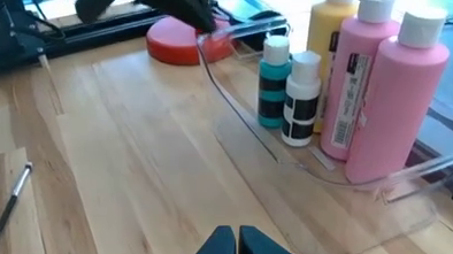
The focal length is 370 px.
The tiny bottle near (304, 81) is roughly 0.035 m across.
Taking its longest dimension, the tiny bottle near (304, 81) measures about 0.106 m.
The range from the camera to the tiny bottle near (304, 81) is 0.367 m.
